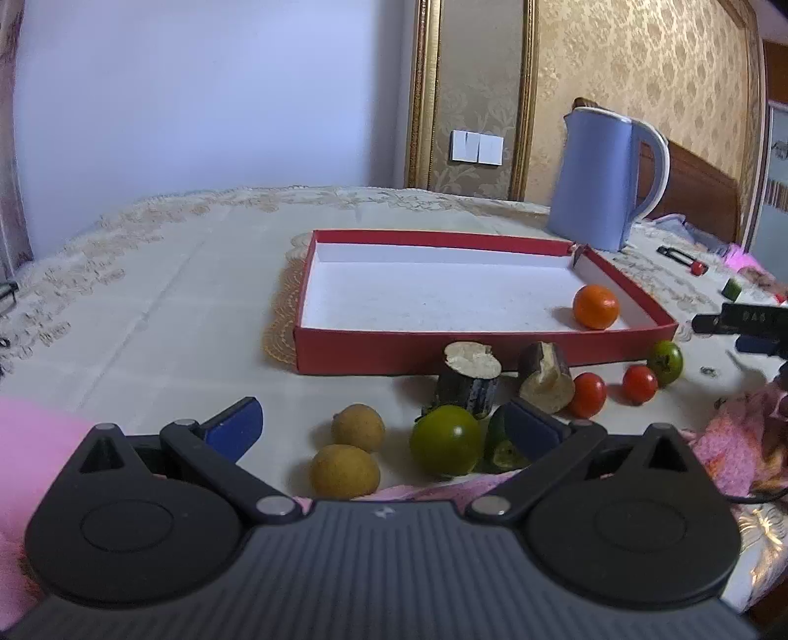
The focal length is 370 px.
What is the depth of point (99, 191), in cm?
78.4
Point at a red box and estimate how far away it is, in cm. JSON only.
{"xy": [384, 301], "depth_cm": 31.0}
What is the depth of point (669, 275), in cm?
45.4
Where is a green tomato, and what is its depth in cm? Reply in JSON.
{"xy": [666, 361], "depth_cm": 21.5}
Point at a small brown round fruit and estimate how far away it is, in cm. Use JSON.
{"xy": [357, 425], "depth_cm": 16.5}
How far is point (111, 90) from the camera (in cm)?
66.5
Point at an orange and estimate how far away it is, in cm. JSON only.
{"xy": [595, 305], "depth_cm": 28.1}
